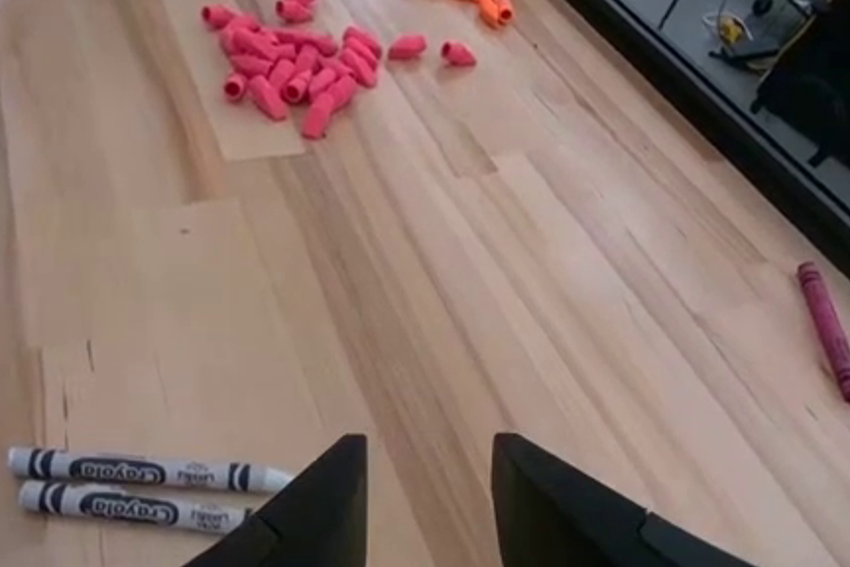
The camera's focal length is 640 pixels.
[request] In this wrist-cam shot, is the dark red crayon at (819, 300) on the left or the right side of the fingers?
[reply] Right
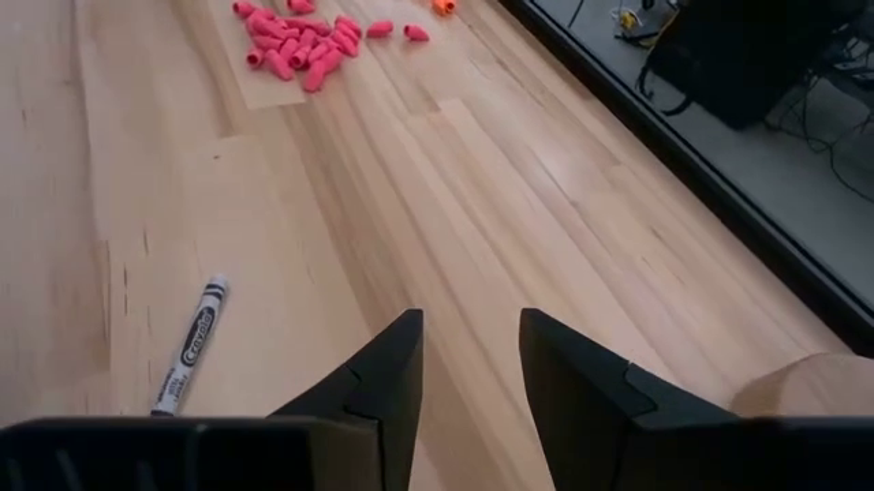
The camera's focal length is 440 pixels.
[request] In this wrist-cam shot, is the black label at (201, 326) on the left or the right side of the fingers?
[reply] Left
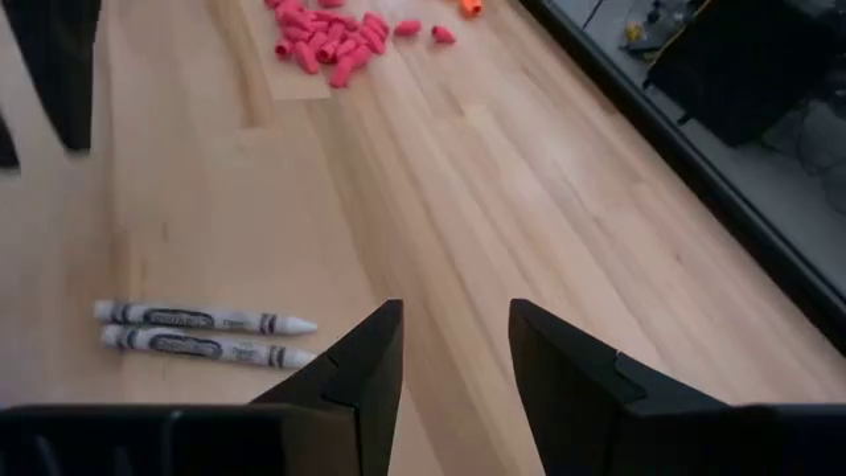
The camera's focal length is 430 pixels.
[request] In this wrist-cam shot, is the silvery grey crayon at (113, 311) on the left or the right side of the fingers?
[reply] Left
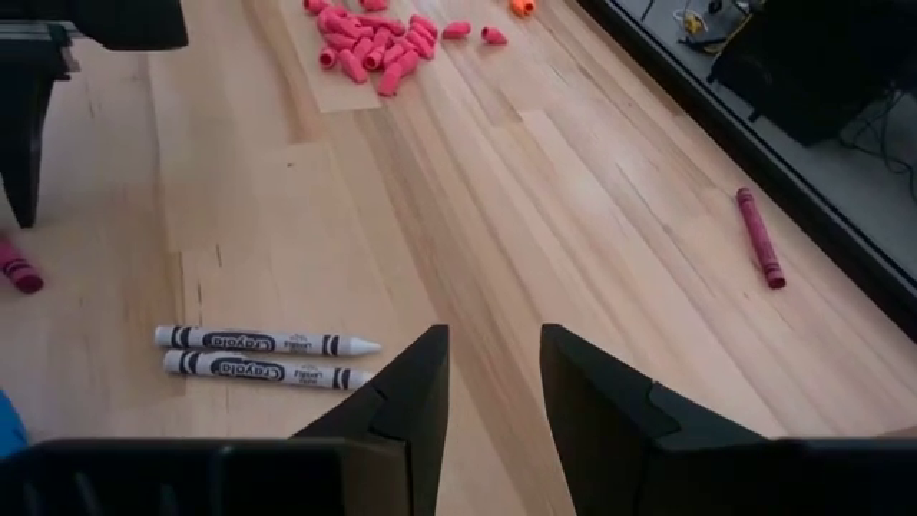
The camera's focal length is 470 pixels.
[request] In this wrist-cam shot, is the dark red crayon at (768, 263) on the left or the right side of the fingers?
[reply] Right
